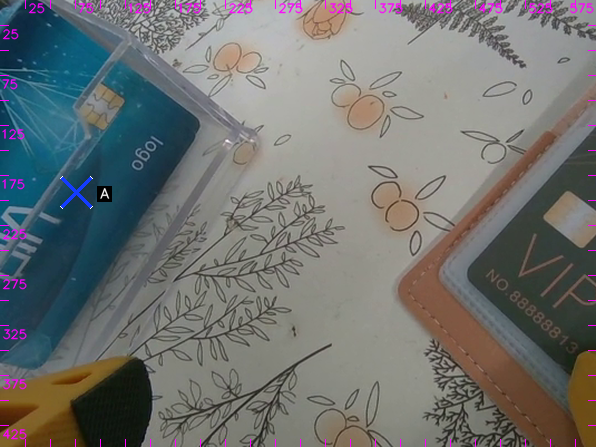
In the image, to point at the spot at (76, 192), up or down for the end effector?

Head up to aim at the spot at (76, 192).

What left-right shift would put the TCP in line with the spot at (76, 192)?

Close to 8.1cm left.

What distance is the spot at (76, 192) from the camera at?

The depth is 12.5cm.

